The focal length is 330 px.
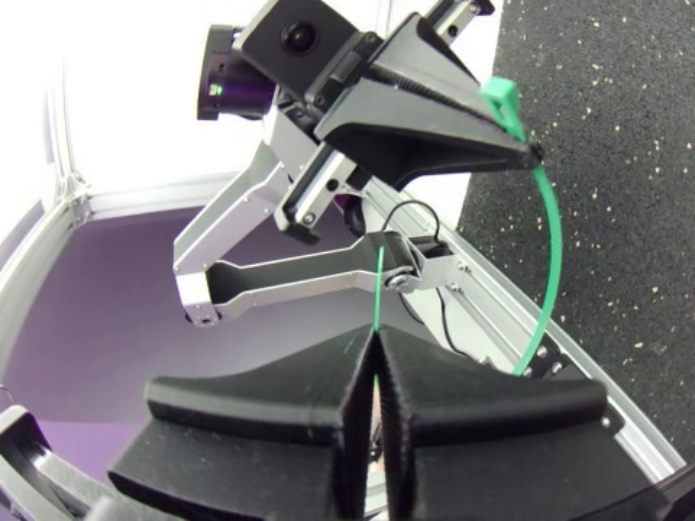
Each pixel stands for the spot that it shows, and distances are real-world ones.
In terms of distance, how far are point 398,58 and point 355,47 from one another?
0.111ft

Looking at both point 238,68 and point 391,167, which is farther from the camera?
point 238,68

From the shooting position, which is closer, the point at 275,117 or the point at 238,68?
the point at 238,68

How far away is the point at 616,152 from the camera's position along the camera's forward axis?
0.227m

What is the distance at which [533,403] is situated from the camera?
37mm

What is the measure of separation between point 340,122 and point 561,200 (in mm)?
304

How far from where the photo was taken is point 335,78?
134 millimetres

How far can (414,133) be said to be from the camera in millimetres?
101

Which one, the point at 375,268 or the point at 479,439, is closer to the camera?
the point at 479,439

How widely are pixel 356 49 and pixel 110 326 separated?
3.776 feet

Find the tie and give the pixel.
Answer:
(553, 233)

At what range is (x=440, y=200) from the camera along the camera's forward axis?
1.793 ft

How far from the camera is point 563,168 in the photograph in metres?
0.295

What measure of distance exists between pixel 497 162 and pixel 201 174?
71.5 cm

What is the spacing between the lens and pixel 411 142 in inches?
5.47

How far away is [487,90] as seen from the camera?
66mm

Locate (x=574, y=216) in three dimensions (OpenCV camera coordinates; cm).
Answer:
(24.4, -4.6, 29.3)

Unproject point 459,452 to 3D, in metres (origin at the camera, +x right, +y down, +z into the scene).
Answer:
(0.015, 0.027, 0.039)
